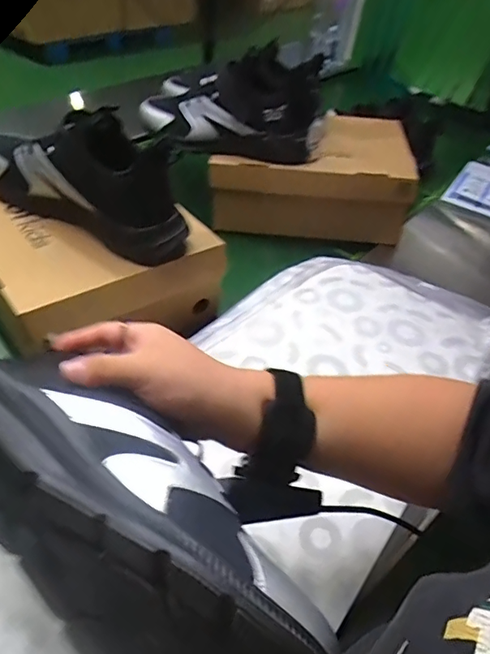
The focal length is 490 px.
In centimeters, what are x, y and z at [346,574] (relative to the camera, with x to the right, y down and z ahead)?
(8.0, 19.4, 38.8)

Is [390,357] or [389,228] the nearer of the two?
[390,357]

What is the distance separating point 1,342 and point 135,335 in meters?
0.332

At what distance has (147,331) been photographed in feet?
1.109

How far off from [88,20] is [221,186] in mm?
1600

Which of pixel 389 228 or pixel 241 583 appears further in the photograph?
pixel 389 228

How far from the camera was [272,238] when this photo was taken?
0.795 metres

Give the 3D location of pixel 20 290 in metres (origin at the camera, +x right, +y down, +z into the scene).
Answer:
(-0.219, -0.036, 0.482)

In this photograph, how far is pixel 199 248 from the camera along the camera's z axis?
57.6 centimetres

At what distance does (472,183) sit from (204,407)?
770mm

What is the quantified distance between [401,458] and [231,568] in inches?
5.67

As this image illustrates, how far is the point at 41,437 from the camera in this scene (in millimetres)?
269

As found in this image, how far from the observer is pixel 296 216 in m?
0.765

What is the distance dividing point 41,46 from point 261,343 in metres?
1.956

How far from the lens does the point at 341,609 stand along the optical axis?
369mm

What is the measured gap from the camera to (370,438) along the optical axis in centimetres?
31.7

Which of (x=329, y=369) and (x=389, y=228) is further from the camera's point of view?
(x=389, y=228)

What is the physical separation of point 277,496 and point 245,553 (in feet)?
0.320

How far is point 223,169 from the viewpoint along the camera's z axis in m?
0.702

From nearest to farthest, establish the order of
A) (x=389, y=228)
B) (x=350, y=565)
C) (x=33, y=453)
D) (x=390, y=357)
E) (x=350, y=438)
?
1. (x=33, y=453)
2. (x=350, y=438)
3. (x=350, y=565)
4. (x=390, y=357)
5. (x=389, y=228)

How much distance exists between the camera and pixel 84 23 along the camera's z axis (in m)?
1.889

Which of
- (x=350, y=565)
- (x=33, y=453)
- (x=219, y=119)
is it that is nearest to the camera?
(x=33, y=453)

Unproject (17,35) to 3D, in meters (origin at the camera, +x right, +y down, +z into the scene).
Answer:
(-0.872, -1.118, 1.892)
